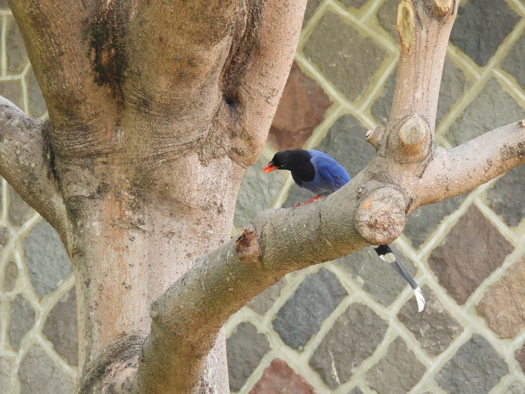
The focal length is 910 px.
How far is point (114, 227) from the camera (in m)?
1.696
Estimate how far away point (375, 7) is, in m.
2.700
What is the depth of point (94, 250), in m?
1.693
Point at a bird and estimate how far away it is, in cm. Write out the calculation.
Location: (327, 184)
Endpoints: (289, 150), (423, 308)
Size in pixels = √((423 − 289)² + (308 − 150)²) = 207 px
True size ≈ 50.9 cm
Depth = focal length × true size ÷ size in pixels = 910 × 50.9 ÷ 207 = 223.8 cm
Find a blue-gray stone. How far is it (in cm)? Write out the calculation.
Location: (344, 54)
Endpoints: (317, 23), (369, 83)
Size in pixels = √((369 − 317)² + (83 − 23)²) = 79 px
True size ≈ 23.7 cm
Depth = focal length × true size ÷ size in pixels = 910 × 23.7 ÷ 79 = 273.0 cm
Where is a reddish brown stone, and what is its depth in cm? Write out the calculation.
Location: (468, 255)
Endpoints: (447, 290), (489, 221)
Size in pixels = √((489 − 447)² + (290 − 221)²) = 81 px
True size ≈ 23.5 cm
Depth = focal length × true size ÷ size in pixels = 910 × 23.5 ÷ 81 = 264.0 cm
